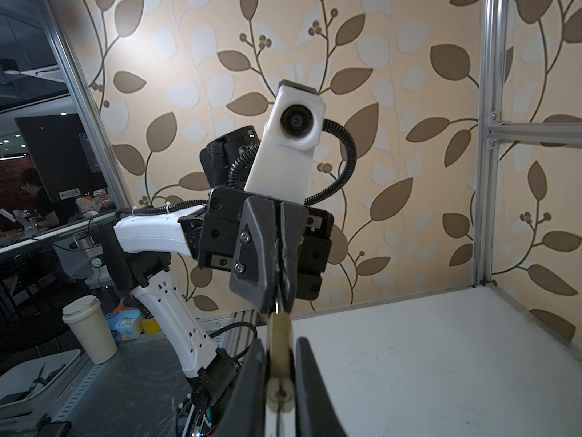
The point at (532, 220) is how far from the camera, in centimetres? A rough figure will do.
61 cm.

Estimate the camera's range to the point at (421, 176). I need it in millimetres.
720 mm.

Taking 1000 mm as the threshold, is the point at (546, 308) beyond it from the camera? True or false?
False.

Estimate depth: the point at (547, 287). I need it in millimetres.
606 mm.

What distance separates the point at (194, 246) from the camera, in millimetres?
306 mm.

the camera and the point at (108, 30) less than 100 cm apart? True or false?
True.

